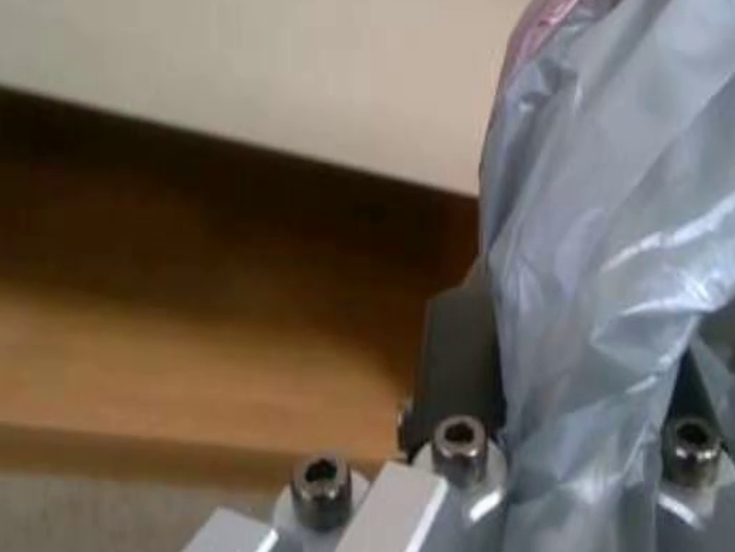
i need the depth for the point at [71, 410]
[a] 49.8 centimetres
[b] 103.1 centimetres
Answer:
[a]
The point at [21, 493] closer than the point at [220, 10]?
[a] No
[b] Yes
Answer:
[a]
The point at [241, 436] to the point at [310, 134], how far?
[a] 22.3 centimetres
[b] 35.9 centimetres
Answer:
[a]
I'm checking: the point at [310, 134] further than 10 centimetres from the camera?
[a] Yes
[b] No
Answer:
[a]
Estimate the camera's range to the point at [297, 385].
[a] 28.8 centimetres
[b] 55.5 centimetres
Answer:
[b]
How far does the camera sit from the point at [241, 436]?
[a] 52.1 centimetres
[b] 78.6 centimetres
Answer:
[a]
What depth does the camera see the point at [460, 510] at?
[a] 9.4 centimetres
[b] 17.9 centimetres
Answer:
[a]
